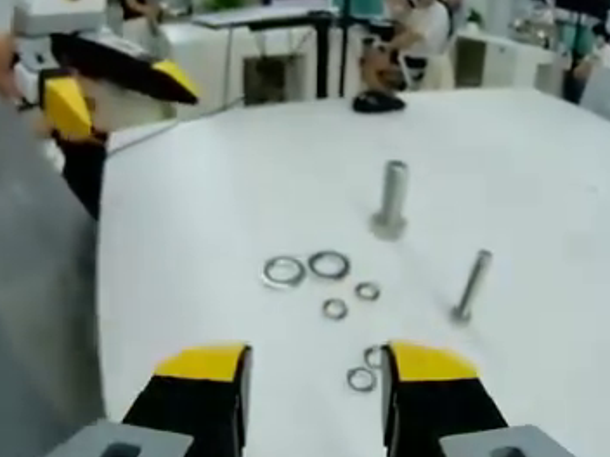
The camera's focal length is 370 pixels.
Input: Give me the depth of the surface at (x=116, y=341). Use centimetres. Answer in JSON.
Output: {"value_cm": 21.5}
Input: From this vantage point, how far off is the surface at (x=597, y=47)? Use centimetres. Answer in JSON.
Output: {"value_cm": 238.2}
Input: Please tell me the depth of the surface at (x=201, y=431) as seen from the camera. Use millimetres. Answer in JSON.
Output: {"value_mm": 70}
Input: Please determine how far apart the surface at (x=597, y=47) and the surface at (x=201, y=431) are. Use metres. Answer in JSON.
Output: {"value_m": 4.063}
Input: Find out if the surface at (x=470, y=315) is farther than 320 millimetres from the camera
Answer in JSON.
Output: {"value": false}
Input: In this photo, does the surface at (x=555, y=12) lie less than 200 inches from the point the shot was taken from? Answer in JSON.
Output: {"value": true}
